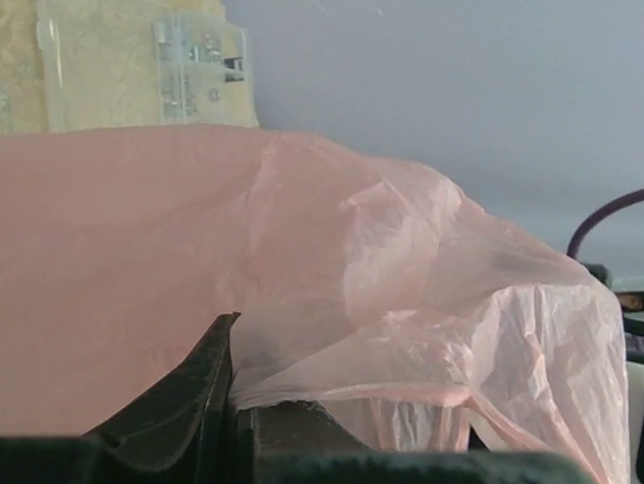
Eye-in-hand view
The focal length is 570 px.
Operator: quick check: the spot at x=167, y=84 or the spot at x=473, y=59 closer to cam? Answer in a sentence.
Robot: Comparing how far the spot at x=167, y=84 and the spot at x=473, y=59 are from the camera, the nearer is the spot at x=167, y=84.
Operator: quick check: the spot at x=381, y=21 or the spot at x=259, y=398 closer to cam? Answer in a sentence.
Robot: Comparing how far the spot at x=381, y=21 and the spot at x=259, y=398 are from the camera, the nearer is the spot at x=259, y=398.
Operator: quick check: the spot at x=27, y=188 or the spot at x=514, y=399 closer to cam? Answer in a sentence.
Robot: Comparing how far the spot at x=27, y=188 and the spot at x=514, y=399 are from the camera, the nearer is the spot at x=514, y=399.
